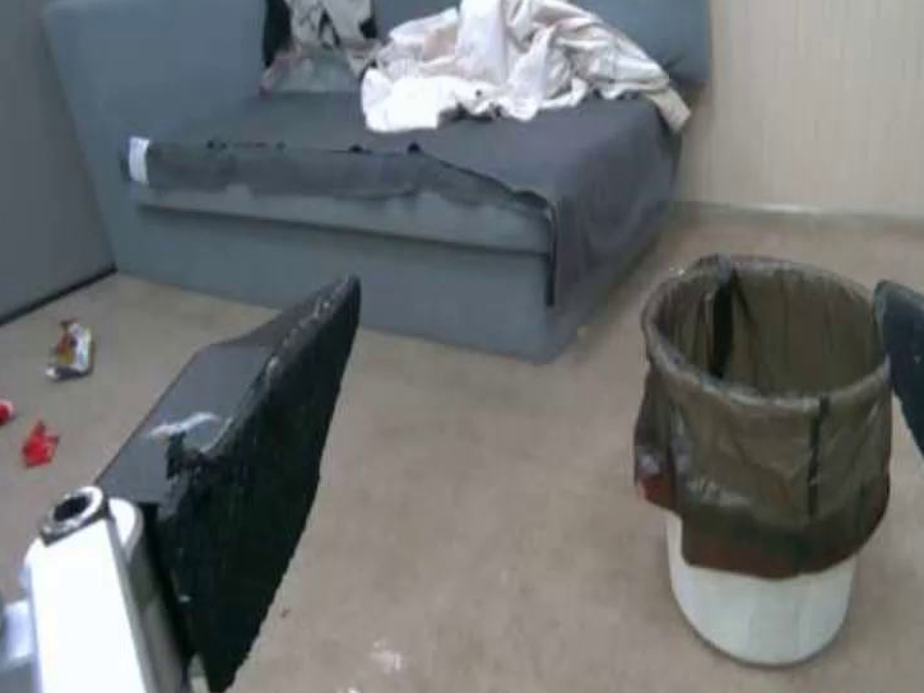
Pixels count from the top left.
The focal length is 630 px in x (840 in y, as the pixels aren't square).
For a 100 millimeters opening, is the trash can narrow enough?
=> no
